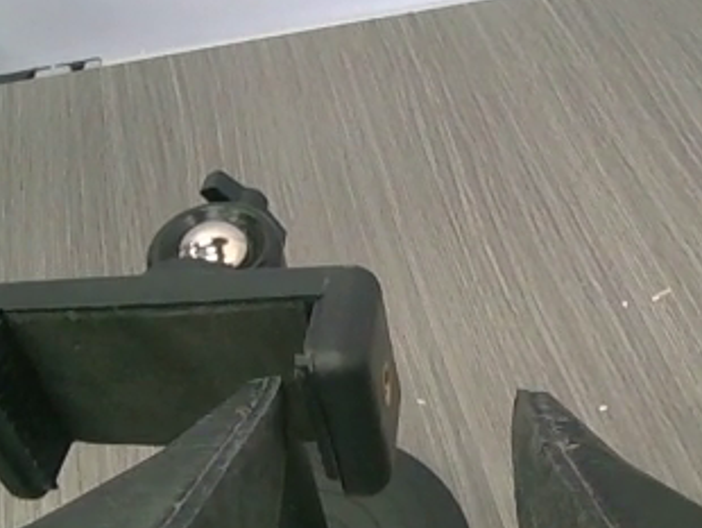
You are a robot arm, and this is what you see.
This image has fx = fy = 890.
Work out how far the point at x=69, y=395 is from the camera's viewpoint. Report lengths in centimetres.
The depth is 16.4 centimetres.
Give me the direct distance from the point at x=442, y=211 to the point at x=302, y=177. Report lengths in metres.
Around 0.074 metres.
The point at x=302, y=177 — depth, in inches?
17.7 inches or so.
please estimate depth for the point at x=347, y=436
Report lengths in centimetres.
Estimated at 14.1 centimetres.
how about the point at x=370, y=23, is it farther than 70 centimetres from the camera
no
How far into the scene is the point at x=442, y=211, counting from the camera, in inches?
Around 16.8 inches.
